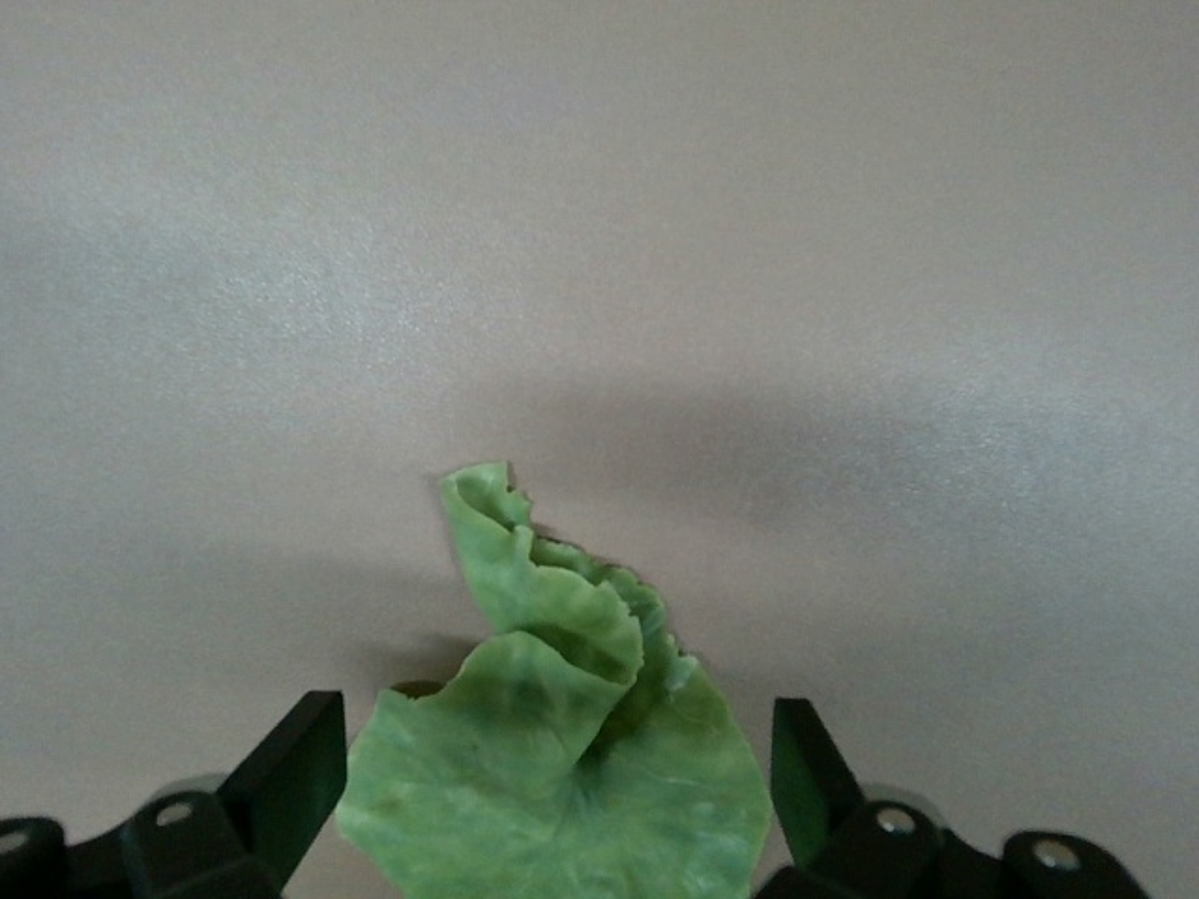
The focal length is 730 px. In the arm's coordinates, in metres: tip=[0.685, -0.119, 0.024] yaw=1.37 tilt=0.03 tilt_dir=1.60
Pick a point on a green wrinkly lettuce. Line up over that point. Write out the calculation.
Green wrinkly lettuce: at (581, 766)
Going straight down, the gripper lands at: (560, 715)
Gap right in the image: about 0.005 m
Gap up in the image: about -0.019 m
Image right, in the arm's axes = (cos(yaw), sin(yaw)) = (cos(1.37), sin(1.37)) = (0.199, 0.980)
Image up, in the arm's axes = (-sin(yaw), cos(yaw)) = (-0.980, 0.199)
Move = gap right * image right + gap up * image up = 0.005 * (0.199, 0.980) + (-0.019) * (-0.980, 0.199) = (0.020, 0.001) m
Goal = tip + move = (0.685, -0.119) + (0.020, 0.001) = (0.705, -0.118) m
Length of the move = sqrt(0.020^2 + 0.001^2) = 0.02002 m
Lined up before moving (within 0.02 m)? 0.02002 >= 0.02, so no
